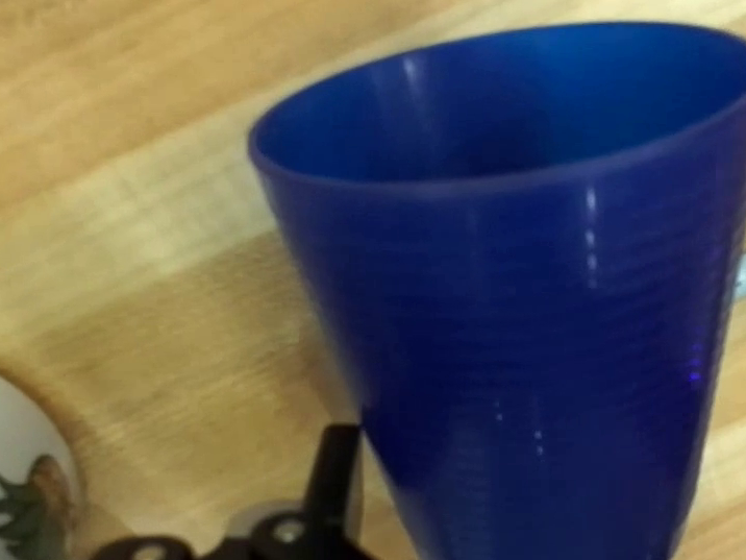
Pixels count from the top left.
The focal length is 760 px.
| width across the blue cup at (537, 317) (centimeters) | 6.7 |
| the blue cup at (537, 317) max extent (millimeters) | 105 |
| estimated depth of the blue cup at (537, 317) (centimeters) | 10.4 |
